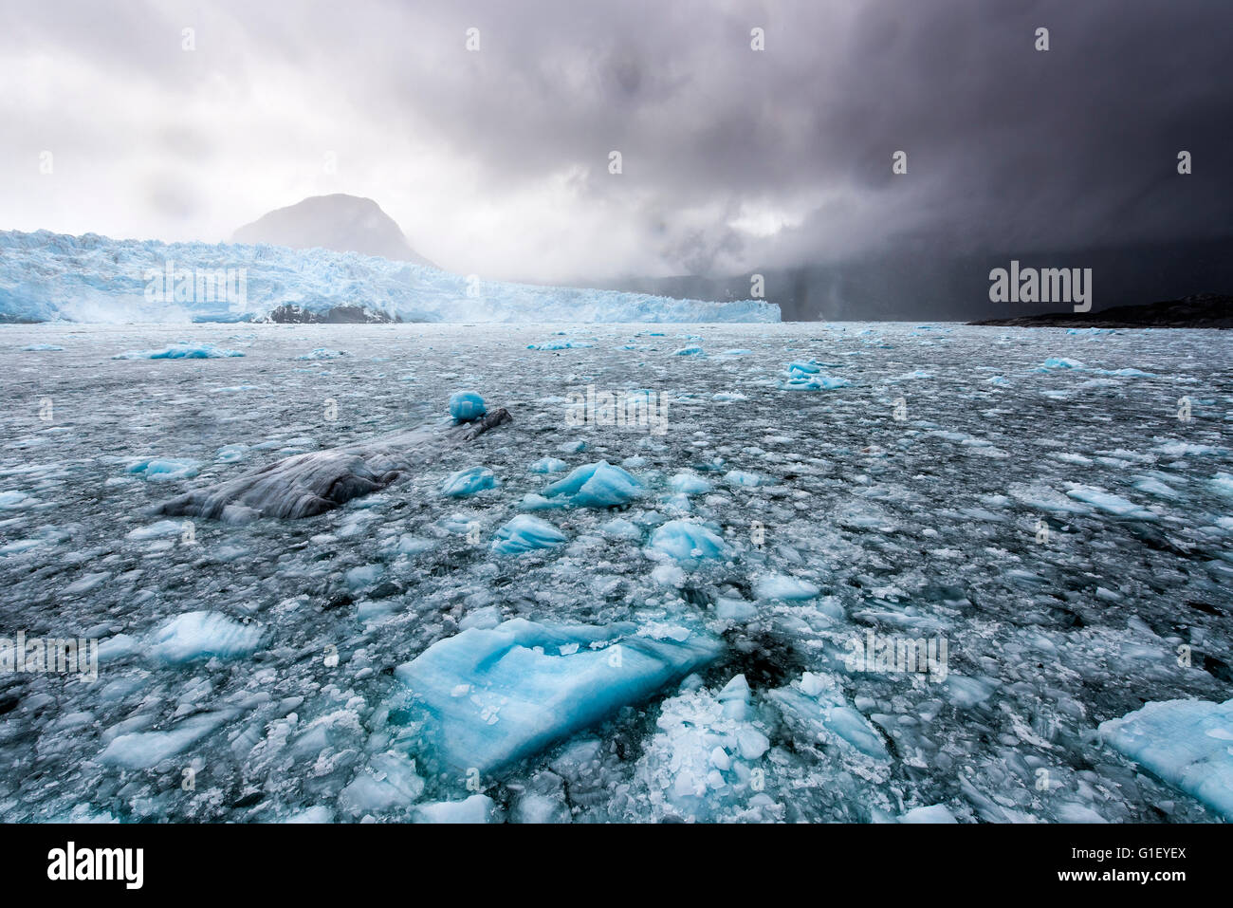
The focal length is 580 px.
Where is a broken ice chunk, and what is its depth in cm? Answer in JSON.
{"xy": [538, 685], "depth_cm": 408.4}
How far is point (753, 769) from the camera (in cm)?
351.9
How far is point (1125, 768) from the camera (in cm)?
349.1
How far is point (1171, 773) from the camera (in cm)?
343.0
